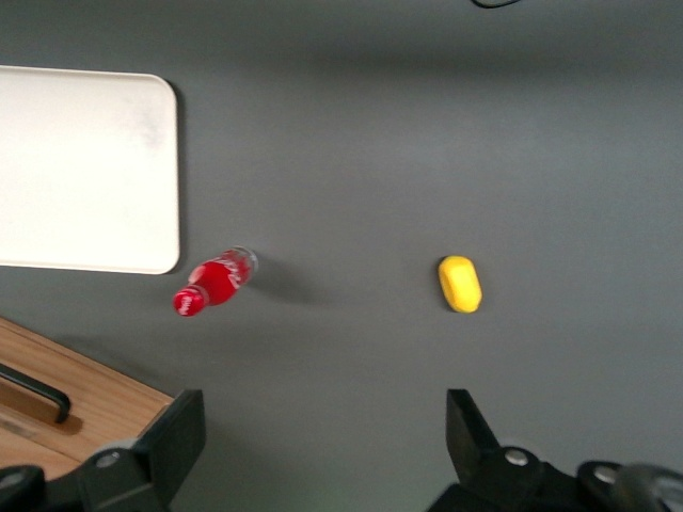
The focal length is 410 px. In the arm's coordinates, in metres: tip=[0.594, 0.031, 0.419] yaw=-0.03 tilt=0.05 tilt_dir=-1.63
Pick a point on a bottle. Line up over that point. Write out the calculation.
Bottle: at (215, 282)
Spot straight below the gripper: (341, 240)
Error right in the image ≈ -0.138 m
Error up in the image ≈ -0.025 m
Image right, in the arm's axes = (cos(yaw), sin(yaw)) = (cos(-0.03), sin(-0.03)) = (1.000, -0.030)
Image up, in the arm's axes = (-sin(yaw), cos(yaw)) = (0.030, 1.000)
Move = error right × image right + error up × image up = -0.138 × (1.000, -0.030) + (-0.025) × (0.030, 1.000) = (-0.139, -0.021) m
Goal = tip + move = (0.594, 0.031) + (-0.139, -0.021) = (0.455, 0.010) m
Distance to move = √((-0.139)² + (-0.021)²) = 0.141 m
Lined up before the move (within 0.02 m)? 0.141 ≥ 0.02, so no
